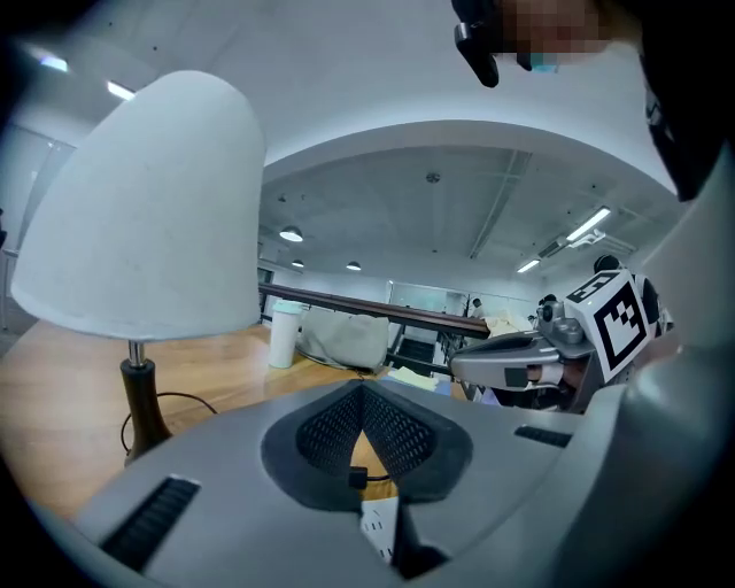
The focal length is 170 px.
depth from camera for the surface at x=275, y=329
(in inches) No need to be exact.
17
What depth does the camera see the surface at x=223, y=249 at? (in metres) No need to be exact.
0.08
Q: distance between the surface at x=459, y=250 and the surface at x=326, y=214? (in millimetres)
3795
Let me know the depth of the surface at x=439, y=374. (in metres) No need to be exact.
0.68
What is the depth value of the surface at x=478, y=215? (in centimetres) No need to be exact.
300
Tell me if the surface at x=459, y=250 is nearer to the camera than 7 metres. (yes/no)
yes
